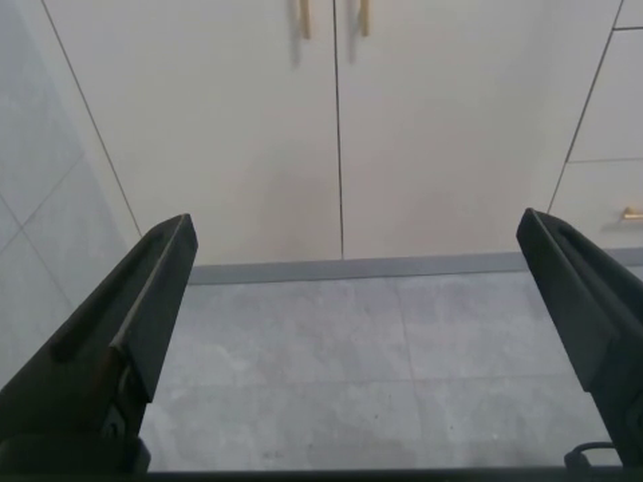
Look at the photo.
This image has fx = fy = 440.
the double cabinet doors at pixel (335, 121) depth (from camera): 0.72m
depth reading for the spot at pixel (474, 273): 1.04m
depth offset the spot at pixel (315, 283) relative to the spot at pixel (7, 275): 0.49m
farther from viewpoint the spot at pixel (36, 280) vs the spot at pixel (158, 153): The spot at pixel (158, 153)
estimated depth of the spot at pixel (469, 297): 0.99m
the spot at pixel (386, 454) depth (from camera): 0.72m
